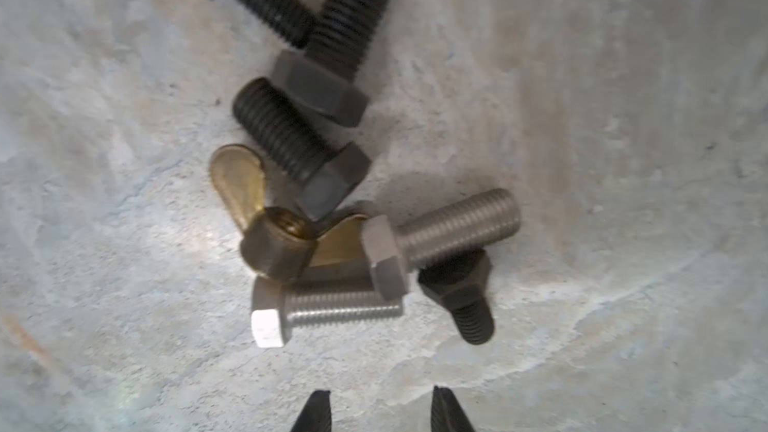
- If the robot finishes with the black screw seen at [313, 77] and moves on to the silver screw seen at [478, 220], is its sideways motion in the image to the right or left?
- Right
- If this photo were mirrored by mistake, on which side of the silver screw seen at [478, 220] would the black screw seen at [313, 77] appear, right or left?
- Right
